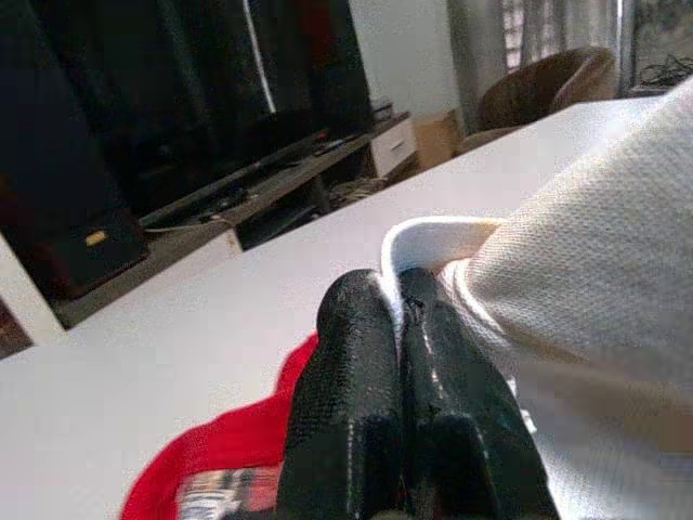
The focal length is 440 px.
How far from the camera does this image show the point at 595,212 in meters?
0.068

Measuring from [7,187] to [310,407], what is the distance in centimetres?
107.6

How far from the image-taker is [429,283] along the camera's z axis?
3.10 inches

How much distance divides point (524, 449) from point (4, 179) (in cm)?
109.6

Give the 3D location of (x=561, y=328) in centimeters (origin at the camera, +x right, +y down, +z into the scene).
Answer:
(3.5, 1.2, 7.2)

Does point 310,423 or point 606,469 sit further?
point 606,469

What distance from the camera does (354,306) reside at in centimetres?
7.5

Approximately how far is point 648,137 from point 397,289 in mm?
45

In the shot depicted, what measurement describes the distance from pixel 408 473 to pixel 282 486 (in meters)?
0.018

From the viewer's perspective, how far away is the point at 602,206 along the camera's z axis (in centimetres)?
6.8

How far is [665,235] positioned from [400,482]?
5.3 centimetres

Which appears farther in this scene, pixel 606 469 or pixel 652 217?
pixel 606 469

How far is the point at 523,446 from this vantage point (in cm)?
6.1

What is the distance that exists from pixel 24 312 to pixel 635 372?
110.4 cm

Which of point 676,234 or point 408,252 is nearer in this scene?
point 676,234

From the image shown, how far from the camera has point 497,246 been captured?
81 millimetres

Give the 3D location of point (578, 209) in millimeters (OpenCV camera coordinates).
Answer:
(36, -7, 69)

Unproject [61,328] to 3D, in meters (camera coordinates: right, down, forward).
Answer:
(-0.617, 0.156, 0.925)

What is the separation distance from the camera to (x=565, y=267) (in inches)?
2.74

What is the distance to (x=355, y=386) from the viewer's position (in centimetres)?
6.1

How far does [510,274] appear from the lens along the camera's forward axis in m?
0.077
